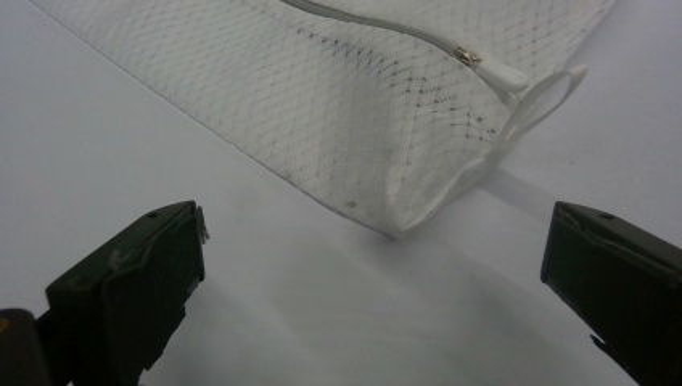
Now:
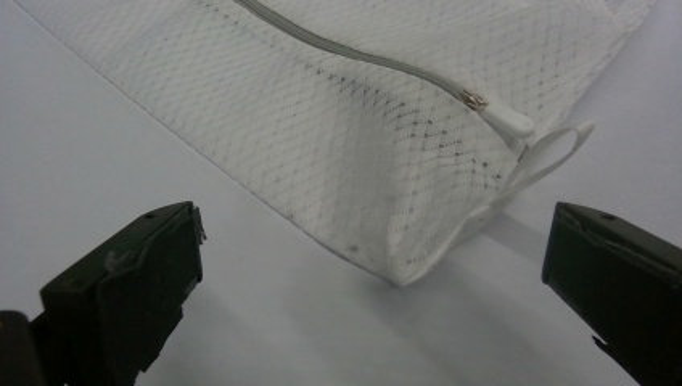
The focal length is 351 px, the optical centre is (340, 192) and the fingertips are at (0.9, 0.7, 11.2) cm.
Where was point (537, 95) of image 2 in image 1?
[531, 52]
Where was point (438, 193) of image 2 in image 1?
[434, 145]
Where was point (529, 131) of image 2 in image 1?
[523, 84]
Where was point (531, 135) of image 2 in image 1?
[525, 89]
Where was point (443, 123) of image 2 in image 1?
[437, 79]
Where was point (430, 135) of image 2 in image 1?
[425, 92]
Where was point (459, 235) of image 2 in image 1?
[455, 186]
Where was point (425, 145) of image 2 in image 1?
[420, 101]
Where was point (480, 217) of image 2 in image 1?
[475, 170]
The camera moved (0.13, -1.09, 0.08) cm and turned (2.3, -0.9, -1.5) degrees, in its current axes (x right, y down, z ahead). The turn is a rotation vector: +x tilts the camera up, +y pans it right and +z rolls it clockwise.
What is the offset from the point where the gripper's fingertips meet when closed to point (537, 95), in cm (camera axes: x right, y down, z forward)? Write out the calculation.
Match in image 1: (531, 52)
Lens distortion: small
Without the rotation = (531, 52) rotated by (-2.3, 0.9, 1.5) degrees = (539, 72)
Disparity in y = 72 - 95 = -23 px
Pixels from centre = 72 - 192 = -120 px
Depth = (focal length · move down - pixels from centre · move ahead) / disparity = (351 · (-1.09) - (-120) · 0.08) / (-23) = (-382.59 - (-9.6)) / (-23) = -372.99 / (-23) = 16.2 cm
Right of the camera = (x - centre x) · depth / focal length = (537 - 340) · 16.2 / 351 = 9.1 cm
Down from the camera = (y - centre y) · depth / focal length = (95 - 192) · 16.2 / 351 = -4.5 cm
Offset = (right, down, depth) - fingertips = (9.1, -4.5, 16.2) - (0.9, 0.7, 11.2) = (8.2, -5.2, 5.0) cm
Between the fingers? no
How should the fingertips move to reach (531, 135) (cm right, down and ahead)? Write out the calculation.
Match in image 1: (525, 89)
Lens distortion: small
Without the rotation = (525, 89) rotated by (-2.3, 0.9, 1.5) degrees = (533, 108)
Disparity in y = 108 - 135 = -27 px
Pixels from centre = 108 - 192 = -84 px
Depth = (focal length · move down - pixels from centre · move ahead) / disparity = (351 · (-1.09) - (-84) · 0.08) / (-27) = (-382.59 - (-6.72)) / (-27) = -375.87 / (-27) = 13.9 cm
Right of the camera = (x - centre x) · depth / focal length = (531 - 340) · 13.9 / 351 = 7.6 cm
Down from the camera = (y - centre y) · depth / focal length = (135 - 192) · 13.9 / 351 = -2.3 cm
Offset = (right, down, depth) - fingertips = (7.6, -2.3, 13.9) - (0.9, 0.7, 11.2) = (6.7, -3.0, 2.7) cm
Between the fingers? no
